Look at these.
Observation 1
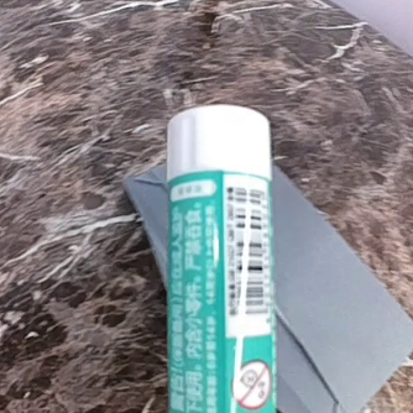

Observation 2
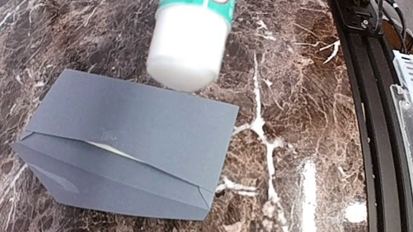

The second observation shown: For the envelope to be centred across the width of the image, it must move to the right.
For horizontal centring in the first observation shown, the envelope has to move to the left.
